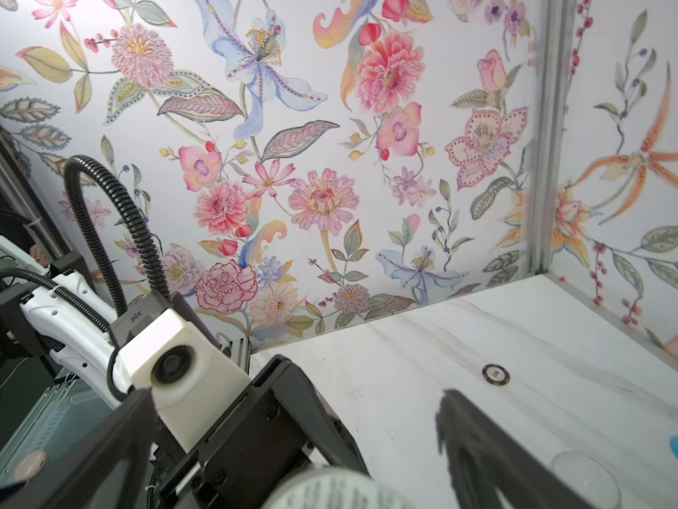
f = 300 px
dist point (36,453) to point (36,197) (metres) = 0.502
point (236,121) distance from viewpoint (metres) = 0.556
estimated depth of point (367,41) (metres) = 0.546
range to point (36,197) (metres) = 0.523
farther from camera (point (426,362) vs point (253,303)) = point (253,303)
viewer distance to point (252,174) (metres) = 0.608
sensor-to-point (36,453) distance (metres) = 0.575
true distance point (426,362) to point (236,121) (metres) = 0.575
